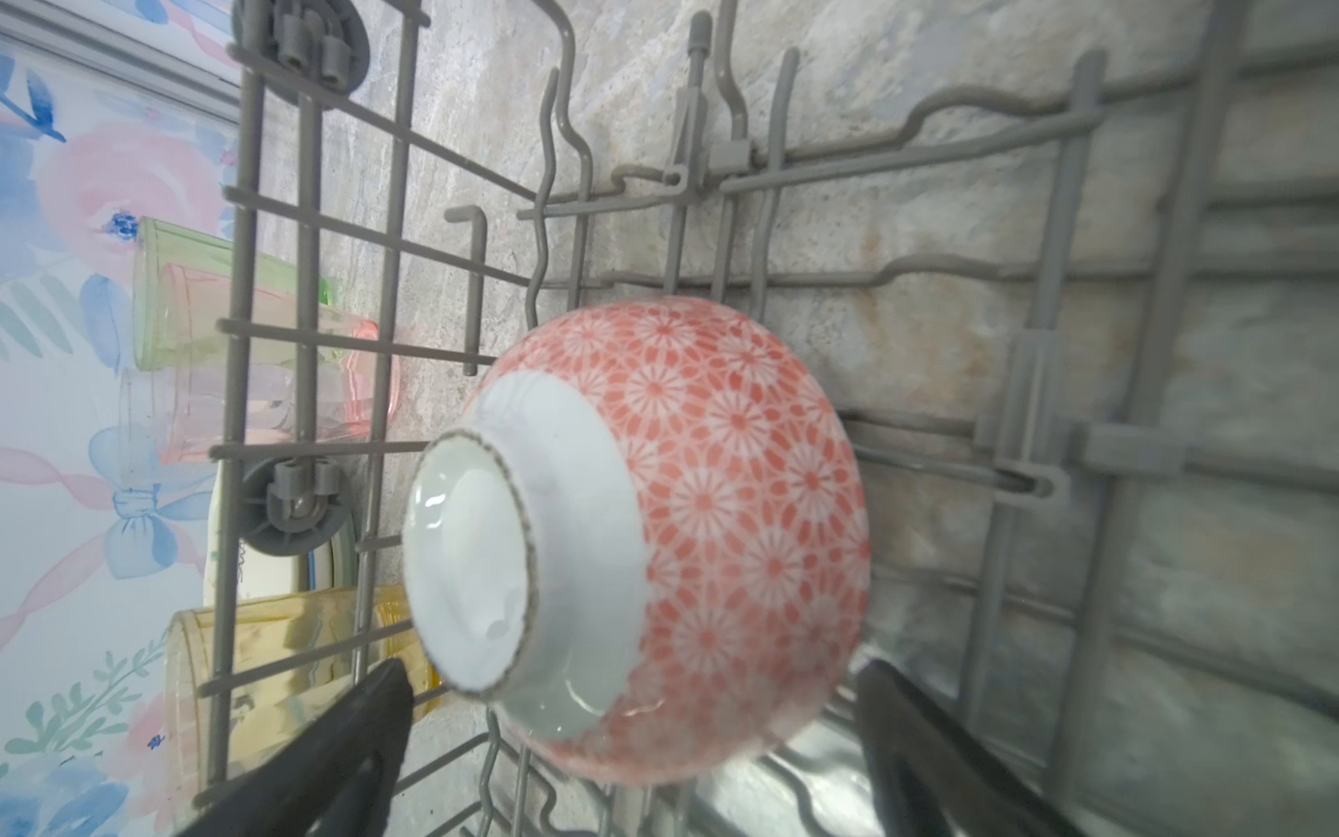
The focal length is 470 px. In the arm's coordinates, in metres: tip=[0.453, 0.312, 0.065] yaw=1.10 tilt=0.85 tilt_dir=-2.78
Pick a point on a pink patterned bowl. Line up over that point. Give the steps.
Pink patterned bowl: pixel (639, 530)
Where the gripper would land: (628, 687)
Gap right in the image ≈ 0.017 m
Gap up in the image ≈ 0.033 m
Image right, in the arm's axes = (cos(yaw), sin(yaw)) = (cos(1.10), sin(1.10)) = (0.454, 0.891)
Image up, in the arm's axes = (-sin(yaw), cos(yaw)) = (-0.891, 0.454)
Move = gap right * image right + gap up * image up = 0.017 * (0.454, 0.891) + 0.033 * (-0.891, 0.454) = (-0.022, 0.030) m
New position = tip + move = (0.453, 0.312) + (-0.022, 0.030) = (0.431, 0.342) m
Distance to move = sqrt((-0.022)^2 + 0.030^2) = 0.037 m
Lined up to begin with (within 0.02 m)? 0.037 >= 0.02, so no
